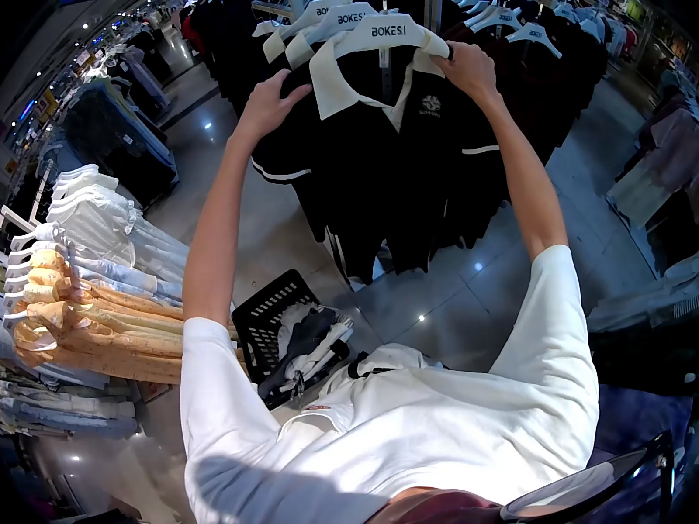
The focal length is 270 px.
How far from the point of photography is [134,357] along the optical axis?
679 mm

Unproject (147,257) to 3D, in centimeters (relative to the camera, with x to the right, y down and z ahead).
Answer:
(-98.2, -0.6, 103.5)

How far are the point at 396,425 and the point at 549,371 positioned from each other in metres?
0.170

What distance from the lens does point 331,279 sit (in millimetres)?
1621

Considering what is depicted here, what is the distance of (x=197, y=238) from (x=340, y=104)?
0.282m

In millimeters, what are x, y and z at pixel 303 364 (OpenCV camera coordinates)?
(-132, 294, 724)

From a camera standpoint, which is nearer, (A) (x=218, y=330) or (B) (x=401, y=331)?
(A) (x=218, y=330)

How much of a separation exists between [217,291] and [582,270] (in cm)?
219.1

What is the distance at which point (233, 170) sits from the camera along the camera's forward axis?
287mm

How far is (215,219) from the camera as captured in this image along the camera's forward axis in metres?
0.277

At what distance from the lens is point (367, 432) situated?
0.813 ft

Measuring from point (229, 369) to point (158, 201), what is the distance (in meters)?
2.586

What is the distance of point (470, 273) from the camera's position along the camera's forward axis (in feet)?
4.855

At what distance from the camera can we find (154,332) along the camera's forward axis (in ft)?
2.585

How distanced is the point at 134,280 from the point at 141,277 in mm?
46

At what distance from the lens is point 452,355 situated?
4.290ft

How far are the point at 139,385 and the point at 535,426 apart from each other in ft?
7.229

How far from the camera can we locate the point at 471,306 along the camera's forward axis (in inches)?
56.38

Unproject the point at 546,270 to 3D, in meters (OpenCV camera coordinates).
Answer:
(0.225, 0.013, 0.247)
